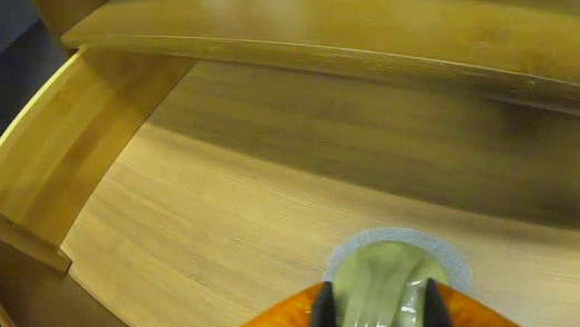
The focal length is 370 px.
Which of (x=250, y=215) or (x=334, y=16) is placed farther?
(x=250, y=215)

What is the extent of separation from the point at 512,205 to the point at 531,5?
12.3cm

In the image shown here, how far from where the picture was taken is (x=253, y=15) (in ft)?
0.528

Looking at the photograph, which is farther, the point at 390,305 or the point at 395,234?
the point at 395,234

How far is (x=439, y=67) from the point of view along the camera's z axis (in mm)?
105

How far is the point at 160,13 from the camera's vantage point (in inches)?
8.01

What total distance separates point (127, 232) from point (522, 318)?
25.8cm

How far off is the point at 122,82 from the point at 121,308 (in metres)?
0.204

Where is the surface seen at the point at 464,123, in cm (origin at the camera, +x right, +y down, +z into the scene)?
(11.2, -2.9, 21.7)

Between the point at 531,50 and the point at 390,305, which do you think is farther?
the point at 390,305

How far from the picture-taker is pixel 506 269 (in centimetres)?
15.5

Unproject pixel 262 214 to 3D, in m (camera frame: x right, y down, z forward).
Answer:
(-0.018, 0.036, 0.224)

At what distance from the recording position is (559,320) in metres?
0.128

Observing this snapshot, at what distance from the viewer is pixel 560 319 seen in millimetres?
128

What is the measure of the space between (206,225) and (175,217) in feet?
0.093

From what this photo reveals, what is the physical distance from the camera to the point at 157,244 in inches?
9.24

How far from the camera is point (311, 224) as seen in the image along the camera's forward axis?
0.209 m
